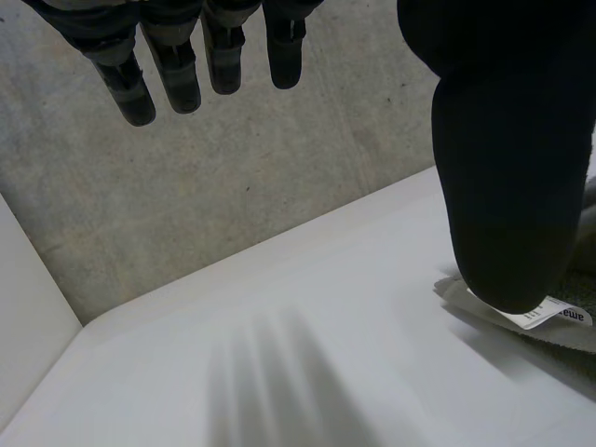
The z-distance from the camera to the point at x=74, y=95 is 569 mm.
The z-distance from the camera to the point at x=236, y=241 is 669 mm.
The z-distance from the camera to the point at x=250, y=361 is 309 mm.
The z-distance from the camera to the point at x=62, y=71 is 560 mm.
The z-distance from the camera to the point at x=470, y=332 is 243 mm.
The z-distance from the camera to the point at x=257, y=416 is 243 mm.
